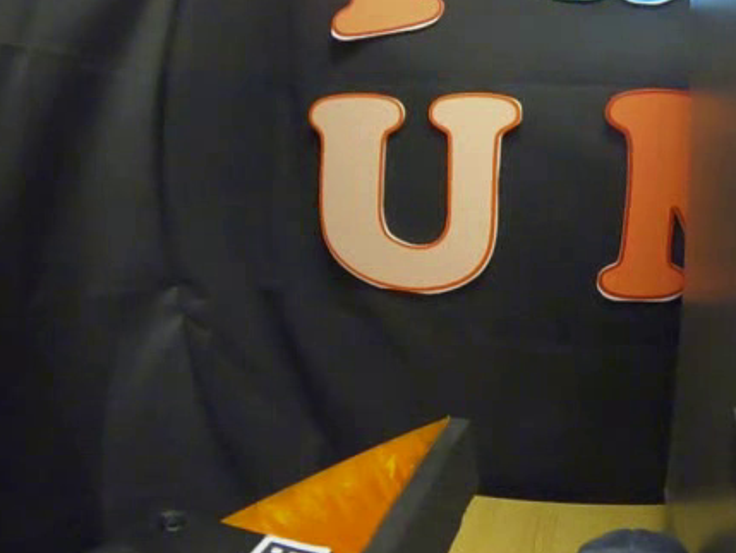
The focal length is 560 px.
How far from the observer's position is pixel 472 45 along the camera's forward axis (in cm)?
66.3

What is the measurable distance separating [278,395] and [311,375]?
0.09 meters

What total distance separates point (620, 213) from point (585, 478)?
440 millimetres

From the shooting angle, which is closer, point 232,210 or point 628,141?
point 628,141

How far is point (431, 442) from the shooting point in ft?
0.47

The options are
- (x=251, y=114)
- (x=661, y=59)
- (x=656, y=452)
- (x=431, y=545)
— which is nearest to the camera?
(x=431, y=545)

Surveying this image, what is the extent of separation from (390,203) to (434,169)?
83 mm

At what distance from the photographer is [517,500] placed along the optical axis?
75.4 centimetres

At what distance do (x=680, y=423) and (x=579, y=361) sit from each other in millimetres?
205

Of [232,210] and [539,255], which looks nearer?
[539,255]

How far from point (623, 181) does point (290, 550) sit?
0.63 m

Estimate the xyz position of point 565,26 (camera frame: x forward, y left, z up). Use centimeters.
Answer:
(60.4, -23.7, 36.6)

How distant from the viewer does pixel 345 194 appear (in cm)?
77.0

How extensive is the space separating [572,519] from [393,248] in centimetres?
50.0

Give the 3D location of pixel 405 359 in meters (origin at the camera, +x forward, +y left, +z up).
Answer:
(0.786, -0.048, -0.134)

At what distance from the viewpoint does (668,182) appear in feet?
1.84

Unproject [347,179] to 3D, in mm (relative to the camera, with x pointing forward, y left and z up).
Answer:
(765, 31, 150)

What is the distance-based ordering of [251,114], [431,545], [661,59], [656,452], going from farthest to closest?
[251,114] > [656,452] > [661,59] > [431,545]

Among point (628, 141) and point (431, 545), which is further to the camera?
point (628, 141)

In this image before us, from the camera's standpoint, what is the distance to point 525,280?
680mm

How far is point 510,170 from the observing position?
0.66 metres

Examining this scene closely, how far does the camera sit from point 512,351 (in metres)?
0.71

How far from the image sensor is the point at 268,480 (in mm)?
957
